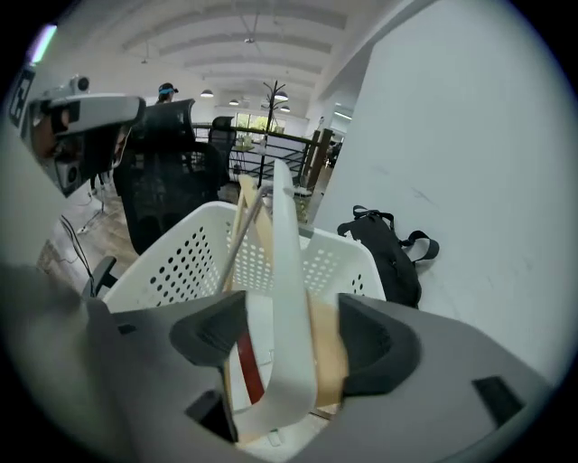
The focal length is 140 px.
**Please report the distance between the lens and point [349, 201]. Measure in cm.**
89.1 centimeters

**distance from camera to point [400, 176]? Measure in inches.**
18.3 inches

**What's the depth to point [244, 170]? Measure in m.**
2.467 meters

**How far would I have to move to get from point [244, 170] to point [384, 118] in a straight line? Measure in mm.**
2431 millimeters

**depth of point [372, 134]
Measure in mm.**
666 millimeters

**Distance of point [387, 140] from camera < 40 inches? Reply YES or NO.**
YES

